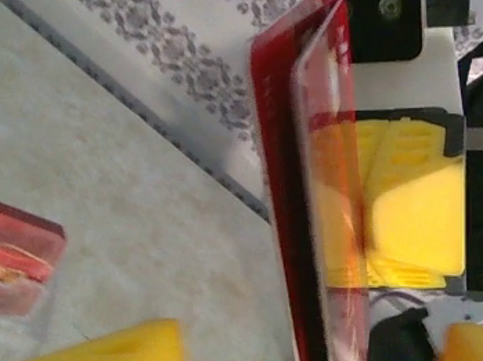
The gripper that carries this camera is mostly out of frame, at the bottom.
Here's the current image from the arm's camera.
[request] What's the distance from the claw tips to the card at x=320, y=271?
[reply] approx 0.7 in
